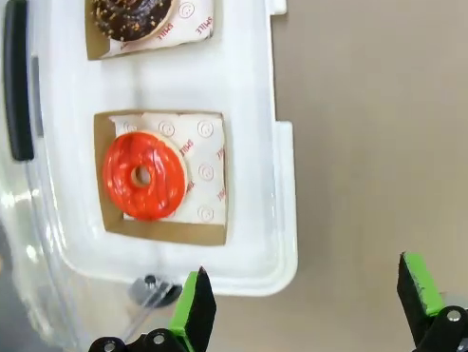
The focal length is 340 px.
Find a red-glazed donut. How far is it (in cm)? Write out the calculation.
Position in the image: (153, 200)
Opposite edges: (144, 132), (144, 220)
Size in the image = 220 - 132 = 88 px
Real size ≈ 8.8 cm
Distance = focal length * real size / size in the image = 340 * 8.8 / 88 = 34.0 cm
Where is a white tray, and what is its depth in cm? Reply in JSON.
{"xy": [222, 73], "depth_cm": 32.4}
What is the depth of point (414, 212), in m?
0.341
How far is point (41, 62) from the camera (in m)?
0.339
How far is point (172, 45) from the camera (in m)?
0.314
